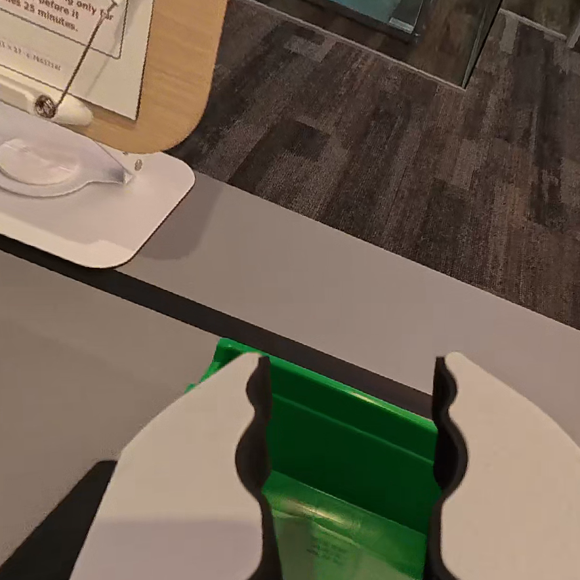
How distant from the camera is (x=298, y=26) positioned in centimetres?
268.1

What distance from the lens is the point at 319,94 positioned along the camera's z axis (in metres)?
2.284

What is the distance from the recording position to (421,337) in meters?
0.464

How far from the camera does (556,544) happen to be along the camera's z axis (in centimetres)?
6.6

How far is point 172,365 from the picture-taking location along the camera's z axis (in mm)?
400

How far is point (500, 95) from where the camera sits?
2.681 metres
